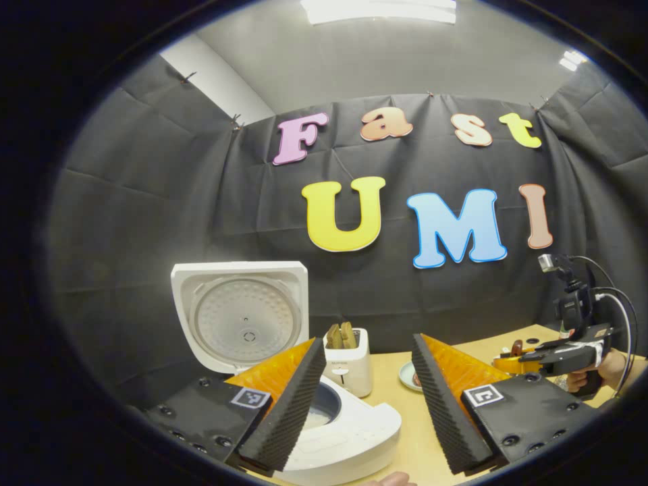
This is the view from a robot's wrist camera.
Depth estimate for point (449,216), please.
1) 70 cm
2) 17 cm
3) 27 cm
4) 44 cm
1)
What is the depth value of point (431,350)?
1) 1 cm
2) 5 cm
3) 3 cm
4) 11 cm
4)
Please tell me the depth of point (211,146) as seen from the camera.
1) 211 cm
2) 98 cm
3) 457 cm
2)
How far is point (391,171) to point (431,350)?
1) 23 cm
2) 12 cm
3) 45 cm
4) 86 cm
4)
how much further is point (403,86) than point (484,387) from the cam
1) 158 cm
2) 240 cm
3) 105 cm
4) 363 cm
1)
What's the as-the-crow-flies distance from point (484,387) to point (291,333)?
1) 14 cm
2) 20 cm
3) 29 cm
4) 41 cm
4)
